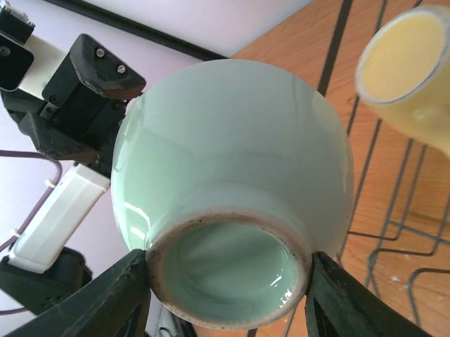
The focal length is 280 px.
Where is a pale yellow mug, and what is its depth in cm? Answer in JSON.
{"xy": [403, 66], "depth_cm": 15.5}
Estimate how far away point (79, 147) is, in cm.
24.9
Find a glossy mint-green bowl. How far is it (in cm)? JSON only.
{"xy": [232, 182], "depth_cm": 8.3}
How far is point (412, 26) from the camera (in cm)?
15.3
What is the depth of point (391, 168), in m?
0.280
